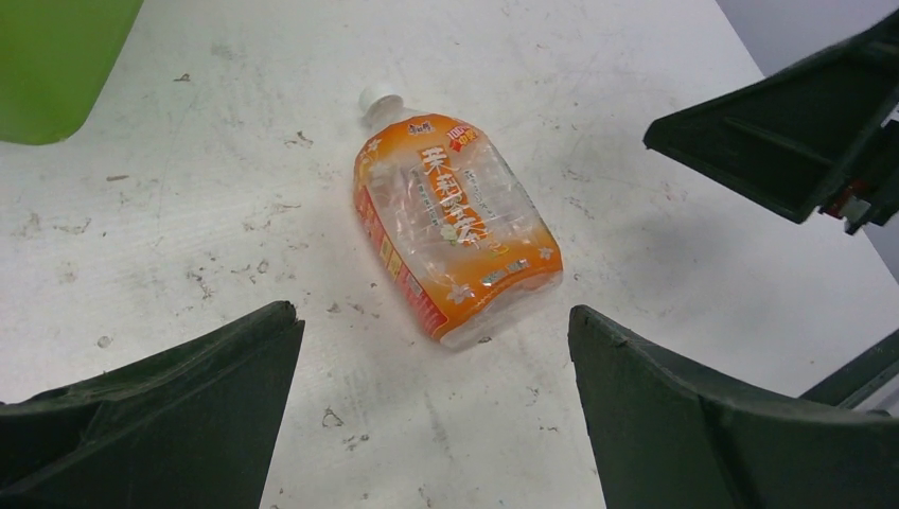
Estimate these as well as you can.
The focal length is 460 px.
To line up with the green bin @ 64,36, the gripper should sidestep left.
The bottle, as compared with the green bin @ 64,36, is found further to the right in the image.
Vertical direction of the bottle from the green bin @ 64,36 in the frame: down
